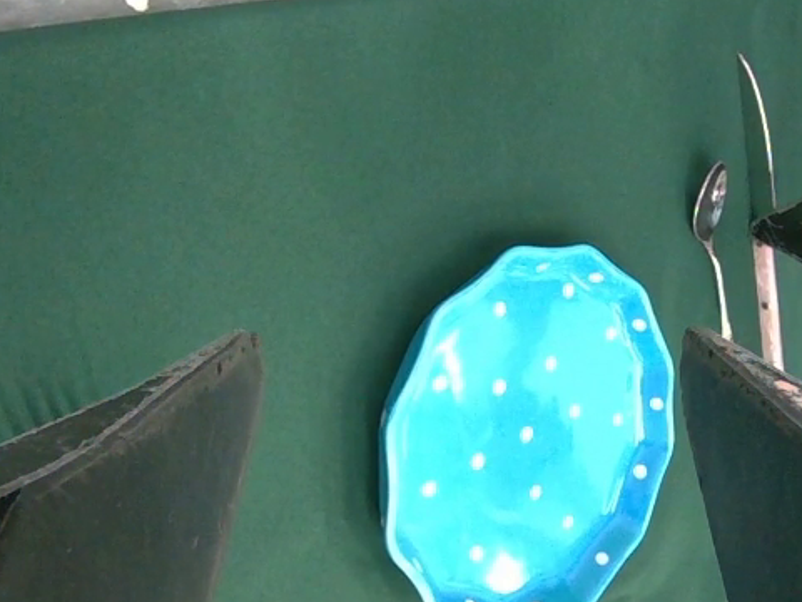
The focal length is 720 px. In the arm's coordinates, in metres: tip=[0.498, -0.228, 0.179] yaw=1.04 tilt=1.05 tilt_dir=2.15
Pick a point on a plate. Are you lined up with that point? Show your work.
Plate: pixel (527, 418)
Spot straight below the gripper: (218, 308)
Gap right in the image ~ 0.157 m
Gap up in the image ~ -0.064 m
Image right, in the arm's axes = (cos(yaw), sin(yaw)) = (cos(1.04), sin(1.04)) = (0.506, 0.862)
Image up, in the arm's axes = (-sin(yaw), cos(yaw)) = (-0.862, 0.506)
Move = gap right * image right + gap up * image up = 0.157 * (0.506, 0.862) + (-0.064) * (-0.862, 0.506) = (0.135, 0.103) m
Target = tip + move = (0.498, -0.228) + (0.135, 0.103) = (0.633, -0.125) m
Length of the move = sqrt(0.135**2 + 0.103**2) = 0.170 m
Lined up (within 0.02 m)? 0.170 >= 0.02, so no
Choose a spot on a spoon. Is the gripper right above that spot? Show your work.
Spoon: pixel (714, 184)
Spot straight below the gripper: (218, 308)
Gap right in the image ~ 0.315 m
Gap up in the image ~ 0.064 m
Image right, in the arm's axes = (cos(yaw), sin(yaw)) = (cos(1.04), sin(1.04)) = (0.506, 0.862)
Image up, in the arm's axes = (-sin(yaw), cos(yaw)) = (-0.862, 0.506)
Move = gap right * image right + gap up * image up = 0.315 * (0.506, 0.862) + 0.064 * (-0.862, 0.506) = (0.104, 0.304) m
Target = tip + move = (0.498, -0.228) + (0.104, 0.304) = (0.602, 0.076) m
Length of the move = sqrt(0.104**2 + 0.304**2) = 0.321 m
Lined up (within 0.02 m)? 0.321 >= 0.02, so no
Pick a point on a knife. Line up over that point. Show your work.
Knife: pixel (754, 109)
Spot straight below the gripper: (218, 308)
Gap right in the image ~ 0.373 m
Gap up in the image ~ 0.121 m
Image right, in the arm's axes = (cos(yaw), sin(yaw)) = (cos(1.04), sin(1.04)) = (0.506, 0.862)
Image up, in the arm's axes = (-sin(yaw), cos(yaw)) = (-0.862, 0.506)
Move = gap right * image right + gap up * image up = 0.373 * (0.506, 0.862) + 0.121 * (-0.862, 0.506) = (0.084, 0.383) m
Target = tip + move = (0.498, -0.228) + (0.084, 0.383) = (0.582, 0.155) m
Length of the move = sqrt(0.084**2 + 0.383**2) = 0.392 m
Lined up to begin with (within 0.02 m)? 0.392 >= 0.02, so no
